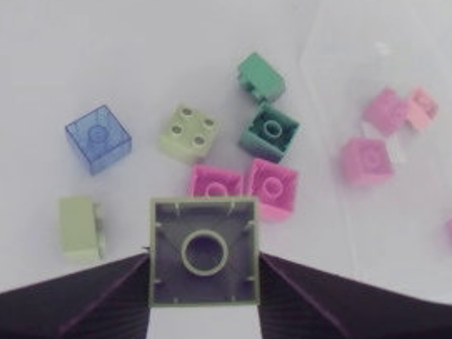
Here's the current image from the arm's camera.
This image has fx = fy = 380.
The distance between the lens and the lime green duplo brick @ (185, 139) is 24cm.
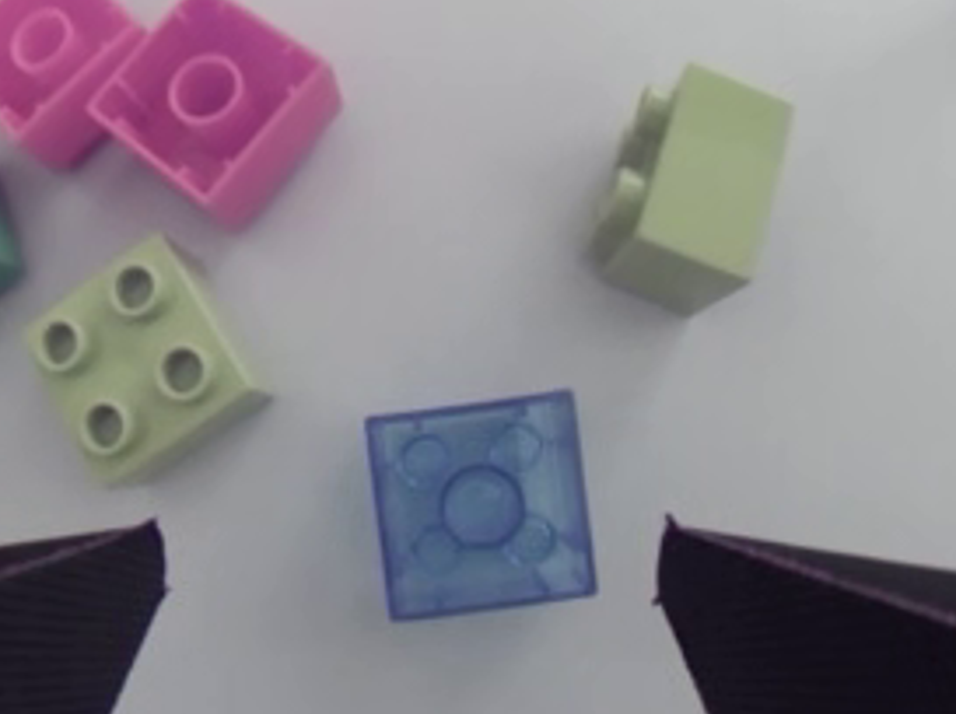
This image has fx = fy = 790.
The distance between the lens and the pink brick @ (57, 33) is 13cm.
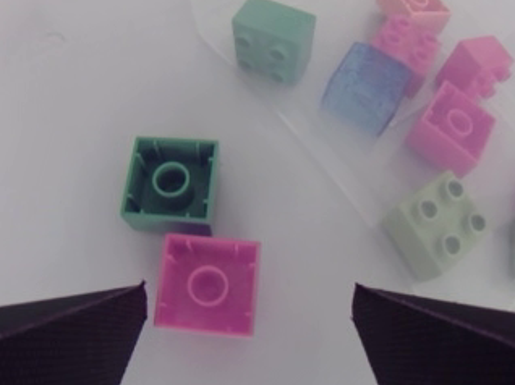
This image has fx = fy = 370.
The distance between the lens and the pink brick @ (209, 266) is 12cm.
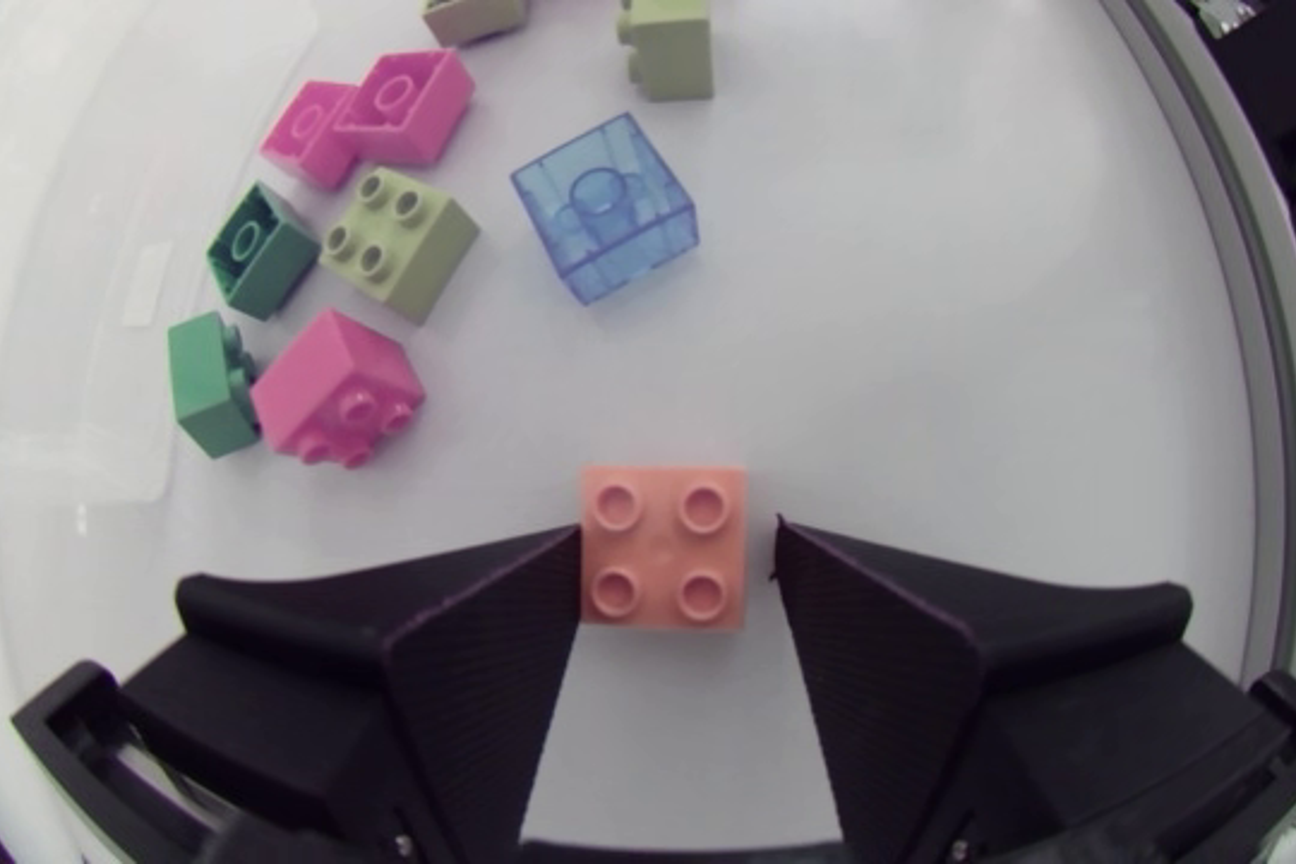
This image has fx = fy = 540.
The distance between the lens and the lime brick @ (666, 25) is 11cm.
